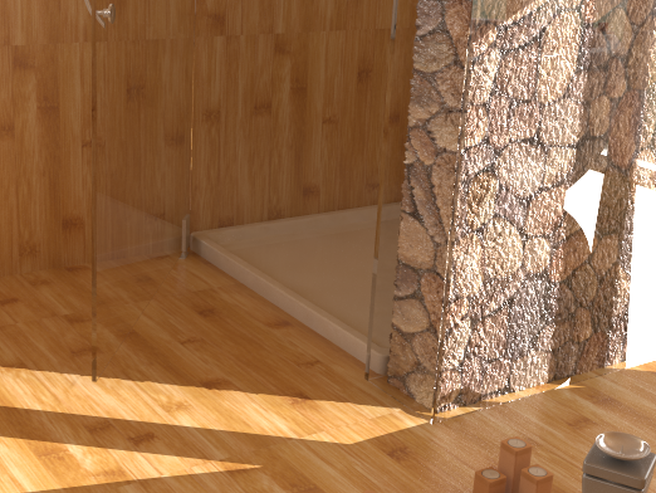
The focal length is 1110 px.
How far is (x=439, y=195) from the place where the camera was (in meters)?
2.35

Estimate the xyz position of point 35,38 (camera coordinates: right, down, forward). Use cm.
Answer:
(-79, -56, 298)

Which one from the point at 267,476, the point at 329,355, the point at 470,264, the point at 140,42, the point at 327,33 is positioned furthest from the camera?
the point at 327,33

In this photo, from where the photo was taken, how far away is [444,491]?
2.22 metres

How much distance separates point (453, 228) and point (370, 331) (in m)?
0.41

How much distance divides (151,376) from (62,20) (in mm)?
1052

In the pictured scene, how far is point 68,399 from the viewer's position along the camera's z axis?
8.11ft

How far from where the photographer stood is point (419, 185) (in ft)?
7.86

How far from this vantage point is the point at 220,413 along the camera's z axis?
8.07 feet

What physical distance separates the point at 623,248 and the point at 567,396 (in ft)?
1.23

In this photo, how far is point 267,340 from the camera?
2.84 meters

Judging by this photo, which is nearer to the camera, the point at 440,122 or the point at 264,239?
the point at 440,122

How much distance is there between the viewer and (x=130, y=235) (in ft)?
8.81

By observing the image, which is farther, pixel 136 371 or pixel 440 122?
pixel 136 371

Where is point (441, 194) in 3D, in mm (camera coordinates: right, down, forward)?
(237, -110, 2339)

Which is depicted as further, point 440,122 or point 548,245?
point 548,245

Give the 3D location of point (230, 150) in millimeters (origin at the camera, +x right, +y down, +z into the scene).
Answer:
(-303, -299, 3445)

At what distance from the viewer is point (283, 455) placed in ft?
7.57

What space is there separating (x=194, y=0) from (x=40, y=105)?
533mm

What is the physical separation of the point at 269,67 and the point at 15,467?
1.65 m

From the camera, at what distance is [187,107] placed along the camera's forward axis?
322 centimetres

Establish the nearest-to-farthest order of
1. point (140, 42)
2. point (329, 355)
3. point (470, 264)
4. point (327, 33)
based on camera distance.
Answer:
point (470, 264), point (140, 42), point (329, 355), point (327, 33)

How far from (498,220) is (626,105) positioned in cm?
42
